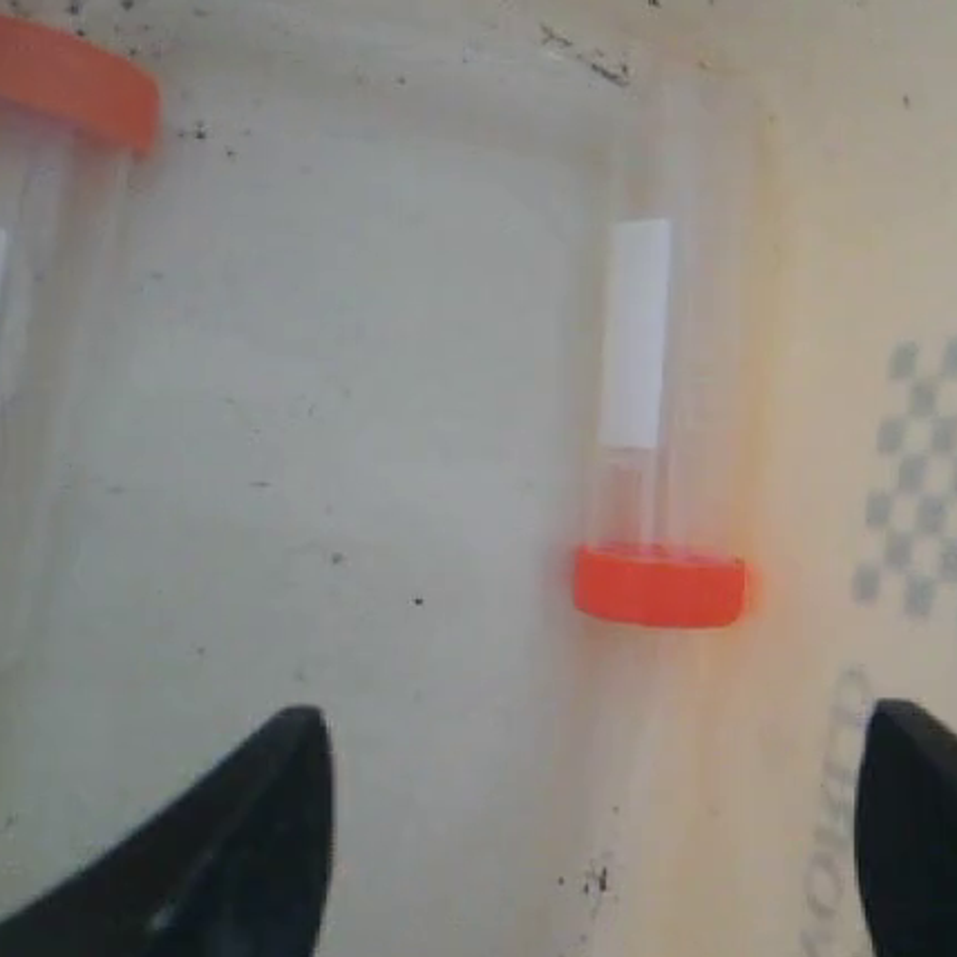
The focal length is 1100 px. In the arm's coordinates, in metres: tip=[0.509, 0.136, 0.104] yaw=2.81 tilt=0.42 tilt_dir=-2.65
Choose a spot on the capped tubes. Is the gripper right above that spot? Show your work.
Capped tubes: pixel (636, 490)
Spot straight below the gripper: (444, 625)
Offset right in the picture ~ 0.039 m
Offset up in the picture ~ 0.026 m
Picture right, in the arm's axes = (cos(yaw), sin(yaw)) = (cos(2.81), sin(2.81)) = (-0.946, 0.326)
Picture up, in the arm's axes = (-sin(yaw), cos(yaw)) = (-0.326, -0.946)
Move = offset right * picture right + offset up * picture up = 0.039 * (-0.946, 0.326) + 0.026 * (-0.326, -0.946) = (-0.045, -0.012) m
New position = tip + move = (0.509, 0.136) + (-0.045, -0.012) = (0.464, 0.124) m
Distance to move = sqrt((-0.045)**2 + (-0.012)**2) = 0.047 m
Lined up (within 0.02 m)? 0.047 >= 0.02, so no
